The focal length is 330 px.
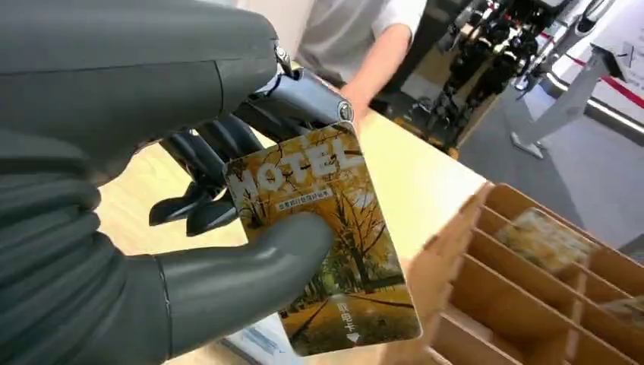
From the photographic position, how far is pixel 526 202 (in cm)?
28.5

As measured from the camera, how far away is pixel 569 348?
0.759 feet

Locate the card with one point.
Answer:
(327, 251)
